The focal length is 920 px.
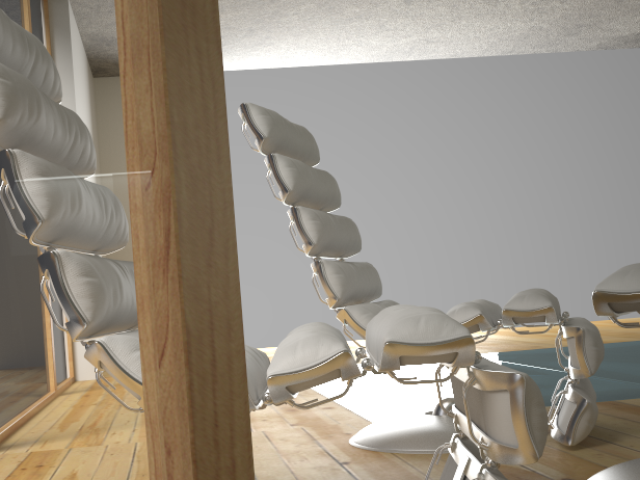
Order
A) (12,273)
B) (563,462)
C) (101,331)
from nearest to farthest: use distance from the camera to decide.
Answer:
(12,273) < (101,331) < (563,462)

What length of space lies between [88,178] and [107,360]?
148 millimetres

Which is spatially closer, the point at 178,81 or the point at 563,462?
the point at 178,81

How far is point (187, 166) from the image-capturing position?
0.81 m

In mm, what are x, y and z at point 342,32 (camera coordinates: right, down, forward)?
(167, -1614, 7287)

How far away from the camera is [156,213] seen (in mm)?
793

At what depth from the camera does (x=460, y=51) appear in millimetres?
8234

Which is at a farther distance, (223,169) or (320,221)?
(320,221)

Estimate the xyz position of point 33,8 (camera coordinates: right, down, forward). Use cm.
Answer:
(-22, -18, 71)

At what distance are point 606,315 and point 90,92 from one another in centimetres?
116

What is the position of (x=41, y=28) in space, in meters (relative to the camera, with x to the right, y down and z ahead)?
(-0.22, -0.17, 0.71)

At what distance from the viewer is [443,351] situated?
1.27 meters

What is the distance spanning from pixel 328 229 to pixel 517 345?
3811 mm

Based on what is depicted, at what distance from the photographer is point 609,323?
791cm

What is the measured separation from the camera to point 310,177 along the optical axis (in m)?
2.61

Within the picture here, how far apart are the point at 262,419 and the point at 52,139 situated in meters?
2.64

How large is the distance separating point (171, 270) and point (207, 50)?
0.69 feet

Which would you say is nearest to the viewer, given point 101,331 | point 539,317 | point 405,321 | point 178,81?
point 101,331

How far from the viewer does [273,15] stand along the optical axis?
6.66 m

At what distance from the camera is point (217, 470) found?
0.80m

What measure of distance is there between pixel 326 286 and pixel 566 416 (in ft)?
2.23

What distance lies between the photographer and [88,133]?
739 mm

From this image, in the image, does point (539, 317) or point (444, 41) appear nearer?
point (539, 317)
